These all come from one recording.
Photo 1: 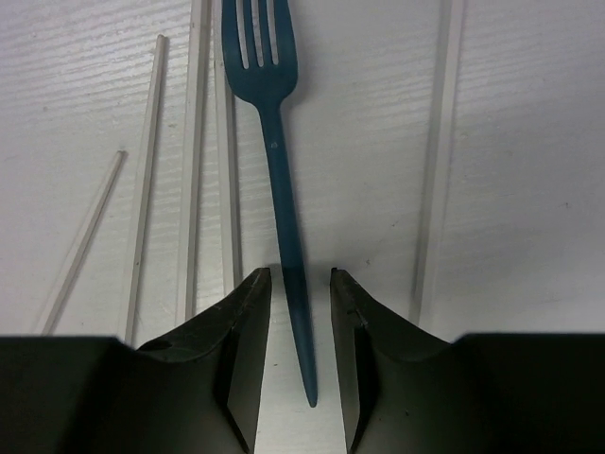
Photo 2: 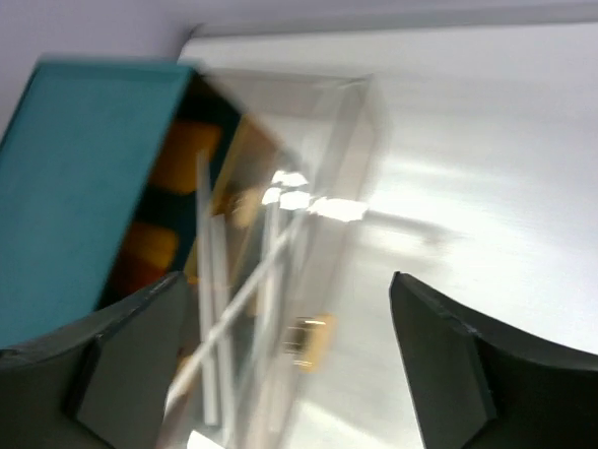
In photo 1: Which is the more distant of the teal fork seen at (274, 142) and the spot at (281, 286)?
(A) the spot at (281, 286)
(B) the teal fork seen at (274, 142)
(A)

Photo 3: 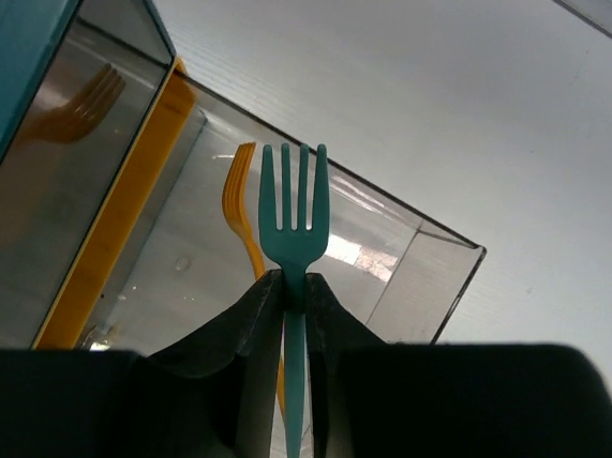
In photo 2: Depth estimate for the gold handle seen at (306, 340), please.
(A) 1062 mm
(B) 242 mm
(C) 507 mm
(B)

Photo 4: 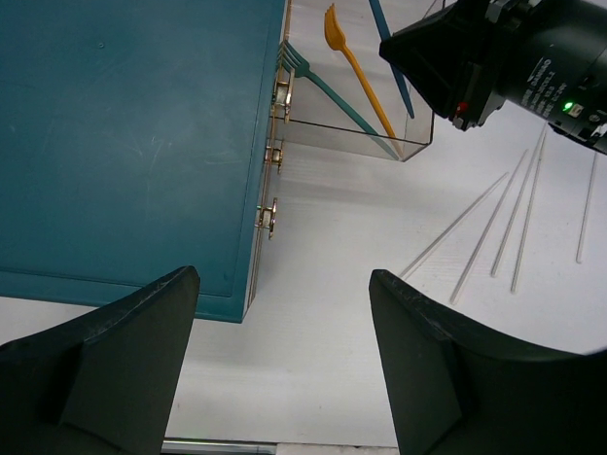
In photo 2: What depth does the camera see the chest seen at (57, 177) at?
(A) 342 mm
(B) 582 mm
(A)

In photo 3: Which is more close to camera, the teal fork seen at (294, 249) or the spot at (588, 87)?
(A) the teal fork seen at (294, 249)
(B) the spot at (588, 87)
(A)

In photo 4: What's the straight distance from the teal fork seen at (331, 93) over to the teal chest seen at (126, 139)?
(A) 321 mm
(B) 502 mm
(A)

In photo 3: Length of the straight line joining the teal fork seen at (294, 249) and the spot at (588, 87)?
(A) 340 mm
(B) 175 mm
(A)

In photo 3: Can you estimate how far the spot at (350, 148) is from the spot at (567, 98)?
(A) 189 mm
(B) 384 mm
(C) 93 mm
(A)

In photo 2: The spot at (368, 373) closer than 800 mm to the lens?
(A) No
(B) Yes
(B)

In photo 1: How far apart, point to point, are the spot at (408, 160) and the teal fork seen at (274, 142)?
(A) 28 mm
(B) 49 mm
(B)

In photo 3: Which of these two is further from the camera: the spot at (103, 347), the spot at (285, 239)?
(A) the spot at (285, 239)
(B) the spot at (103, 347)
(B)

